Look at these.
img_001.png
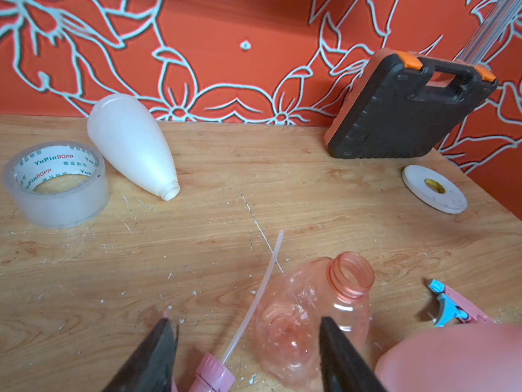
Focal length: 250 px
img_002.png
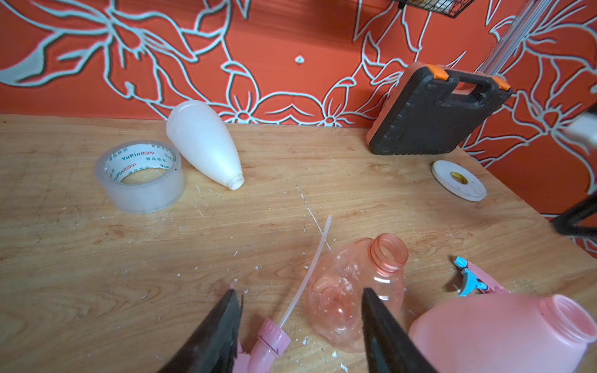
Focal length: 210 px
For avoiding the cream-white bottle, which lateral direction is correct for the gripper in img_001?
right
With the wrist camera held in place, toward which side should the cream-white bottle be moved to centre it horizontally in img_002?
right
